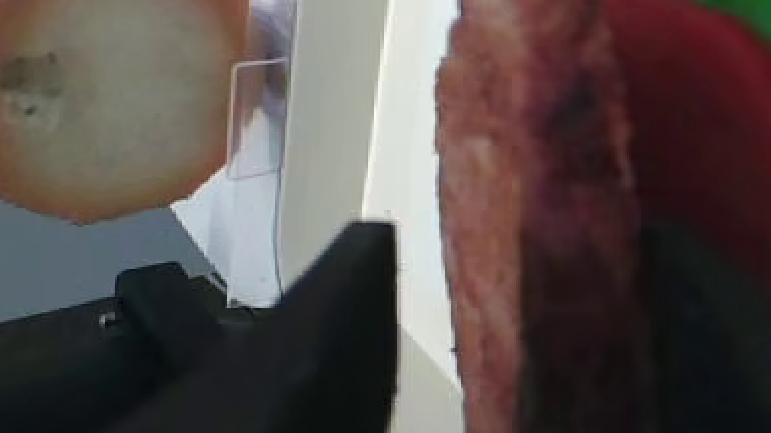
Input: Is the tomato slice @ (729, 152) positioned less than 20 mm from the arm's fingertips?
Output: No.
